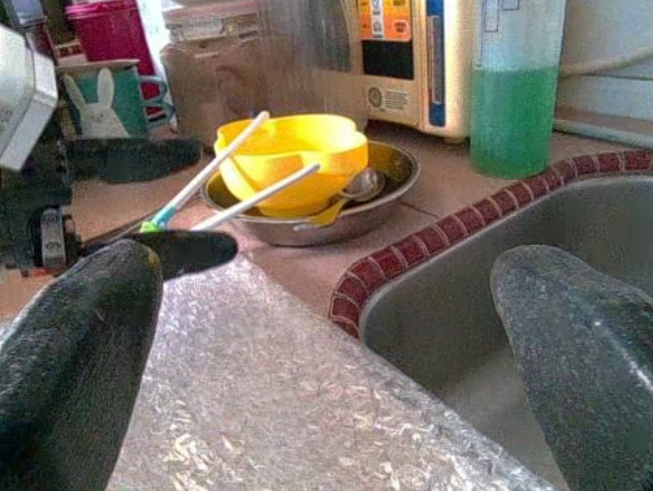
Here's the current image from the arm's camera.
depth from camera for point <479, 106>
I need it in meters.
0.412 m
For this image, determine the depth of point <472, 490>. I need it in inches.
6.6 in
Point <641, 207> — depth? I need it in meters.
0.429 m
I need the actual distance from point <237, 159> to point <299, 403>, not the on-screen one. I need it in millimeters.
198 mm
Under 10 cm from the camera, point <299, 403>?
no
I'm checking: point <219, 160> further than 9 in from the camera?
yes
